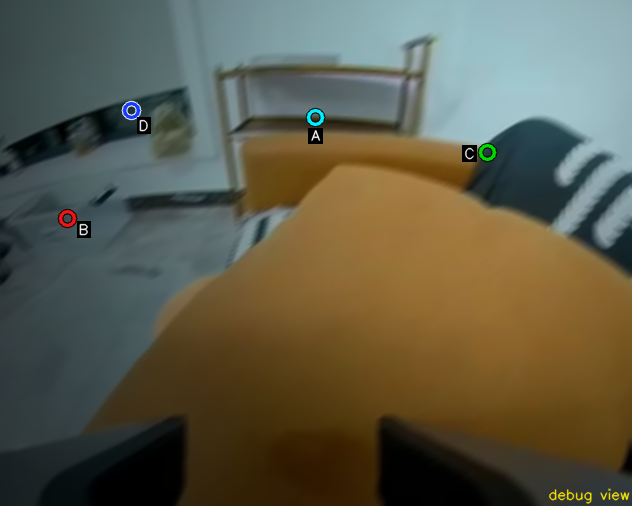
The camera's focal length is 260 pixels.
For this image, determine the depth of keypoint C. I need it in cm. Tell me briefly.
54.5 centimeters or so.

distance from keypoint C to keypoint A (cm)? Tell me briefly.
Roughly 78.3 centimeters.

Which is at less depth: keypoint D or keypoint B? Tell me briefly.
Keypoint B.

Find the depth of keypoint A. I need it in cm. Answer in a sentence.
The camera is 112.6 centimeters from keypoint A.

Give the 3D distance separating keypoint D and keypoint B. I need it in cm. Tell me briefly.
Best guess: 94.3 centimeters.

